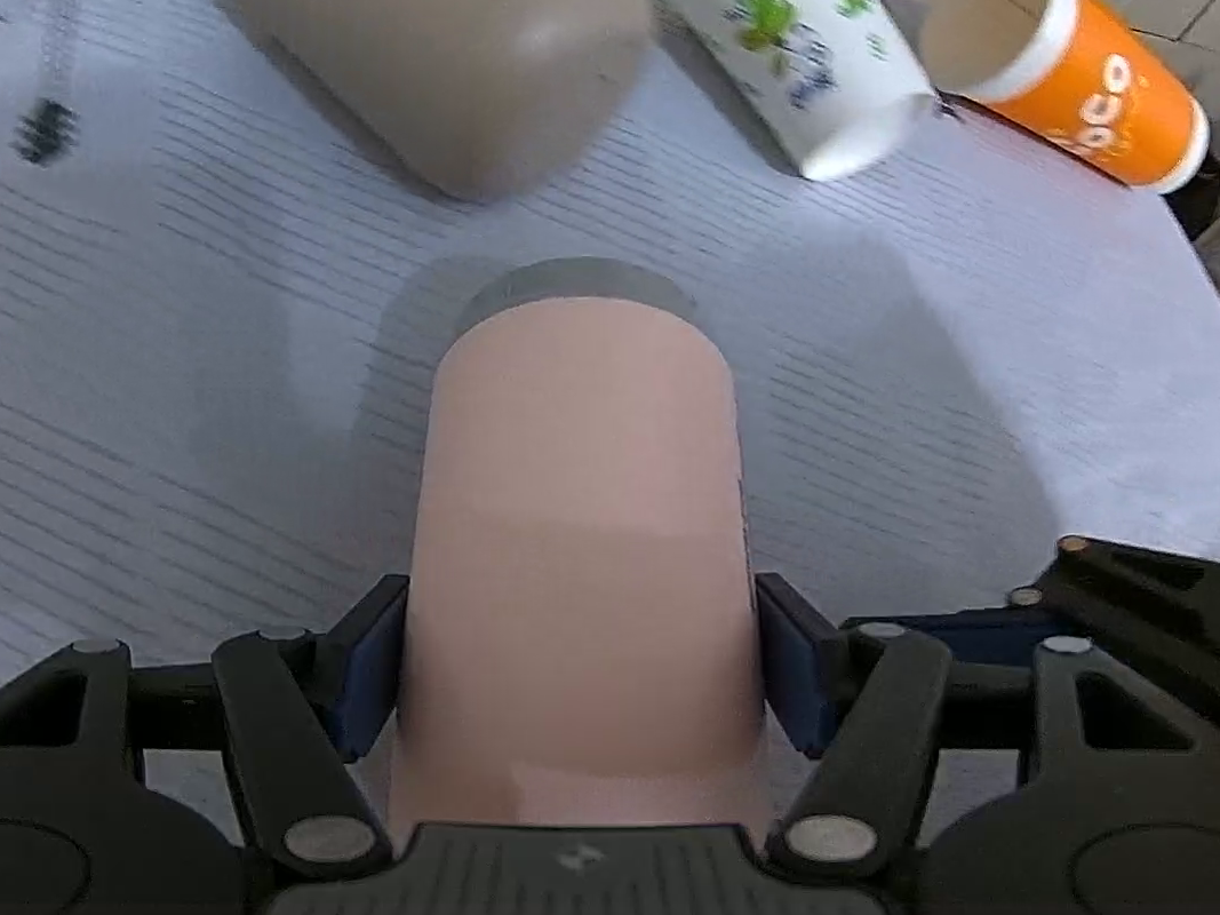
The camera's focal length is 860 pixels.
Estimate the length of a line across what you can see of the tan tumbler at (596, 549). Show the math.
True span ≈ 5.3 cm
Opposite edges: (413, 552), (745, 547)
Apparent span = √((745 − 413)² + (552 − 547)²) = 332 px
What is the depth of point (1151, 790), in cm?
5.6
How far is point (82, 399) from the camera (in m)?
0.18
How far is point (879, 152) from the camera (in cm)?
27.6
